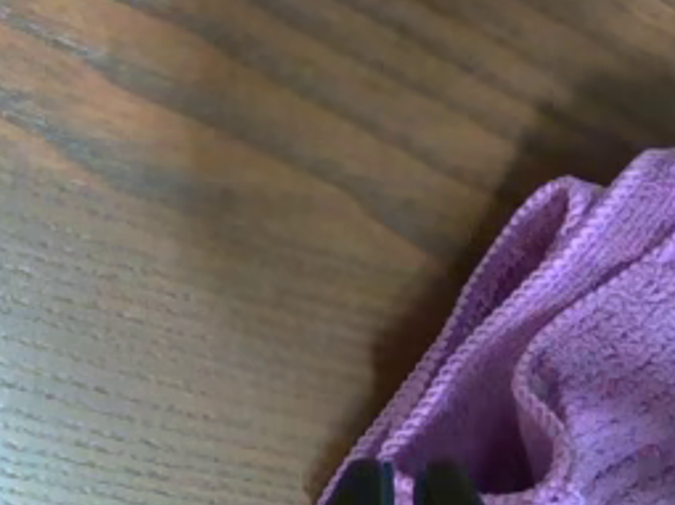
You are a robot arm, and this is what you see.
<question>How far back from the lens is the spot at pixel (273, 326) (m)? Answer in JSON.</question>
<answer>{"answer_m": 0.198}</answer>
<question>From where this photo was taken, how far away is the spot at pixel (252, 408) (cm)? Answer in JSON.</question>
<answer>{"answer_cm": 19.9}</answer>
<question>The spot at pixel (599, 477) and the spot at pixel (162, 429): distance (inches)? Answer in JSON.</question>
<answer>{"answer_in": 3.8}</answer>
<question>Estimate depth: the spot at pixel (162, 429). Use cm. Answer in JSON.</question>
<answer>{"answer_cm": 19.4}</answer>
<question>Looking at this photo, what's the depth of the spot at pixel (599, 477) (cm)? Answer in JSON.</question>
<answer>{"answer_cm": 18.6}</answer>
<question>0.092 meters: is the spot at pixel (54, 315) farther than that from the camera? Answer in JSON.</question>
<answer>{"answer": true}</answer>
